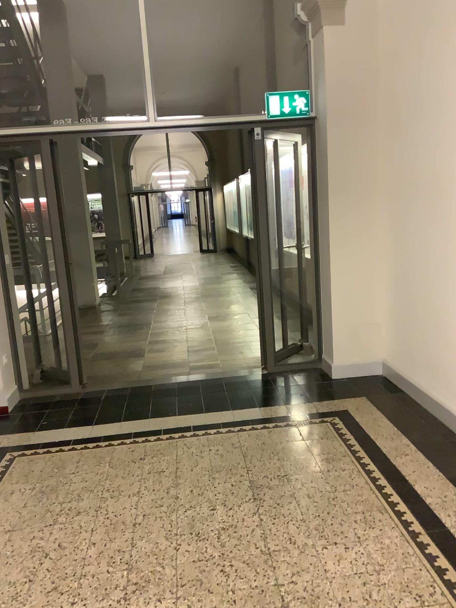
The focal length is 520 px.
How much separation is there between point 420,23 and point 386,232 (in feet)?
4.96

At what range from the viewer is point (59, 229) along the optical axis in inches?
170

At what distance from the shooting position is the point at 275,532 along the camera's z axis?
7.88ft

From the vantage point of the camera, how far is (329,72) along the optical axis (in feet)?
13.4

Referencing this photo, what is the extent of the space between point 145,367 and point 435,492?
294 cm

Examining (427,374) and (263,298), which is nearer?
(427,374)

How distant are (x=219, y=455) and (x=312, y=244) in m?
2.28

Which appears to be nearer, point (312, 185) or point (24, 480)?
point (24, 480)

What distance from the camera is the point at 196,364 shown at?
4912 mm

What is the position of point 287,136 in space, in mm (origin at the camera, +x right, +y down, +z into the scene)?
(540, -1514, 4682)

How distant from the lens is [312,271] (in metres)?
4.85

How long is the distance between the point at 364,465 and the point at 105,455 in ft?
5.09

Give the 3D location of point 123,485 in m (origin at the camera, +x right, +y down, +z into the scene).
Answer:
(-0.58, 1.00, 2.90)

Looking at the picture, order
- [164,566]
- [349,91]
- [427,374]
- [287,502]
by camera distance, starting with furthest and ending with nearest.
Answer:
1. [349,91]
2. [427,374]
3. [287,502]
4. [164,566]

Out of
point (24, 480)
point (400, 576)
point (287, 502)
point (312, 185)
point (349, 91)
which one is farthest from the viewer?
point (312, 185)

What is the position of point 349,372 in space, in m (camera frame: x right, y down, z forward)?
(1.03, 0.58, 4.43)

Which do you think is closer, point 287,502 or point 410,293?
point 287,502

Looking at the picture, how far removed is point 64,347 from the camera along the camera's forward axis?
4.85 metres

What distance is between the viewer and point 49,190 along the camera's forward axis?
4.20m

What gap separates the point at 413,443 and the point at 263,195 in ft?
7.76

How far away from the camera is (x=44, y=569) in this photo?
2.26m

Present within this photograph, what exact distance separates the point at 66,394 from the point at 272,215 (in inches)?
91.6

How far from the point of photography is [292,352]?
4.95 m
